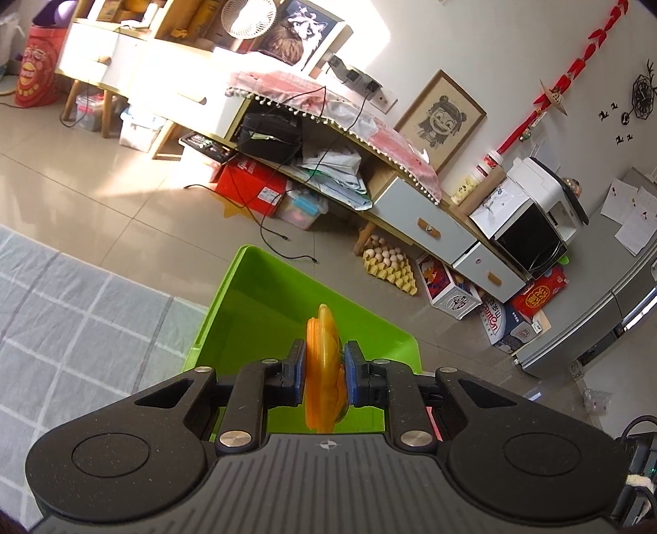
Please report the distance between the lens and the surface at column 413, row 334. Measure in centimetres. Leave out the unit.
116.1
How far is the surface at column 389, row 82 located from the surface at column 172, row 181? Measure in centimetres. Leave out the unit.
89.1
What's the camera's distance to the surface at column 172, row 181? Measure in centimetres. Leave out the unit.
91.6
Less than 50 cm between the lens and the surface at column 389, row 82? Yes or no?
no
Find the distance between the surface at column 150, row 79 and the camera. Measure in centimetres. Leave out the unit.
68.9
